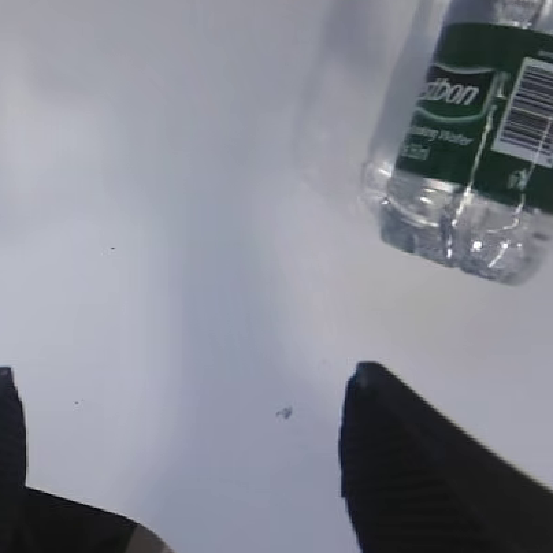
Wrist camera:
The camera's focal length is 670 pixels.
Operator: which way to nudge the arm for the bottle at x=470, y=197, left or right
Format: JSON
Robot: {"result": "right"}
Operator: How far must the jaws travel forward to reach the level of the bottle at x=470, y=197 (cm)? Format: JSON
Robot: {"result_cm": 11.0}
